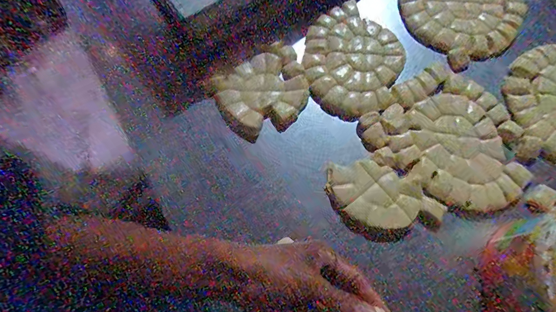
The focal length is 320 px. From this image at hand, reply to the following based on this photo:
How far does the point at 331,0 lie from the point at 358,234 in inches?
18.20

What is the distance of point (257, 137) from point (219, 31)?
0.634 feet

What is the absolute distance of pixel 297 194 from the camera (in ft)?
1.740

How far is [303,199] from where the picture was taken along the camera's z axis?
52.7 cm

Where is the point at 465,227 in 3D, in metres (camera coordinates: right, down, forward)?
(0.294, 0.112, 0.499)

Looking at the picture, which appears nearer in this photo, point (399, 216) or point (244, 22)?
point (399, 216)

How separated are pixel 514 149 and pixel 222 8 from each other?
0.553 m

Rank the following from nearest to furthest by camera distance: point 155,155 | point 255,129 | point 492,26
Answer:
point 155,155
point 255,129
point 492,26

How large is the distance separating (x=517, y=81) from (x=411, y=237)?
0.360 metres

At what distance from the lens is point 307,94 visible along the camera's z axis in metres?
0.595

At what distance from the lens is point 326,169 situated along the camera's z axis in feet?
1.796

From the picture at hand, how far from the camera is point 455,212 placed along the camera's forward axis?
512mm

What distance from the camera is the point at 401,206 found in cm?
52.4

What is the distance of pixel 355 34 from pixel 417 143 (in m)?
0.249

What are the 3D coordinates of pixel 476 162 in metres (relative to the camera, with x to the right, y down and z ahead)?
(0.339, 0.010, 0.544)

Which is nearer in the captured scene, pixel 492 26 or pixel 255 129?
pixel 255 129

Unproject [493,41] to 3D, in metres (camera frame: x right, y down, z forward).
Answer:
(0.417, -0.221, 0.616)

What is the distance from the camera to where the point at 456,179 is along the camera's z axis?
0.532 m

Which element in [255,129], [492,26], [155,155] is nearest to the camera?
[155,155]

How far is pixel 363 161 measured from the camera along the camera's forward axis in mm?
549

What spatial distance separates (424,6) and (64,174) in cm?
69.4

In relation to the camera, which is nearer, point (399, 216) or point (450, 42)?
point (399, 216)

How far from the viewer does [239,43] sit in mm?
579
